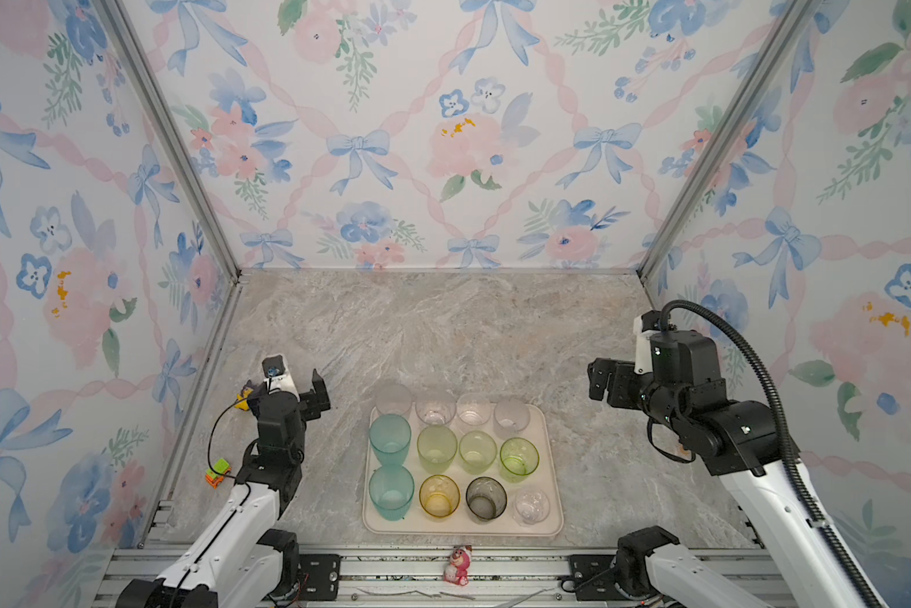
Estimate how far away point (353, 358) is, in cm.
106.0
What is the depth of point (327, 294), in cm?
119.9
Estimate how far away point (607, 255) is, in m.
1.26
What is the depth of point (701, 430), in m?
0.47
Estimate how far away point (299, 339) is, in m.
1.10
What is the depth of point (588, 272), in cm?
127.1
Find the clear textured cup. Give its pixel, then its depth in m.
(396, 401), 0.947 m
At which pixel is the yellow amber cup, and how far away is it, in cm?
(440, 495), 84.0 cm
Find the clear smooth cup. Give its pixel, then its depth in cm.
(438, 407), 90.9 cm
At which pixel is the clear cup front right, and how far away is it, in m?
(542, 381), 1.021 m
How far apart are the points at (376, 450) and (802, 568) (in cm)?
58.2
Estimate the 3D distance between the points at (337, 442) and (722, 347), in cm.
88.3
